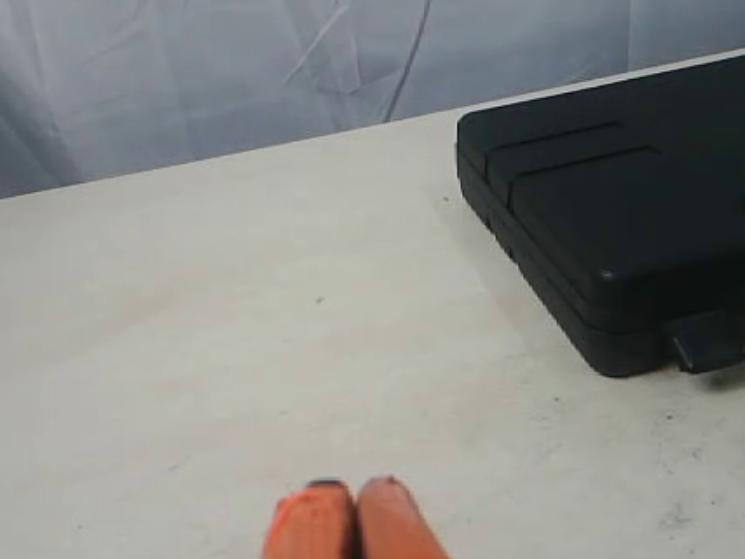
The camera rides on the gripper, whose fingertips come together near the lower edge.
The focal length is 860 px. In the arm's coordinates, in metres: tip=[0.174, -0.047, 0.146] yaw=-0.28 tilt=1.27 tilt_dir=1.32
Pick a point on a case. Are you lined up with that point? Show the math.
Case: pixel (698, 194)
Spot straight below the gripper: below the picture
Error right in the picture ≈ 0.153 m
Error up in the picture ≈ 0.278 m
Picture right, in the arm's axes = (cos(yaw), sin(yaw)) = (cos(-0.28), sin(-0.28)) = (0.961, -0.276)
Picture up, in the arm's axes = (-sin(yaw), cos(yaw)) = (0.276, 0.961)
Move = error right × picture right + error up × picture up = 0.153 × (0.961, -0.276) + 0.278 × (0.276, 0.961) = (0.224, 0.225) m
New position = tip + move = (0.174, -0.047) + (0.224, 0.225) = (0.398, 0.178) m
Length of the move = √(0.224² + 0.225²) = 0.317 m
Lined up (within 0.02 m)? 0.317 ≥ 0.02, so no
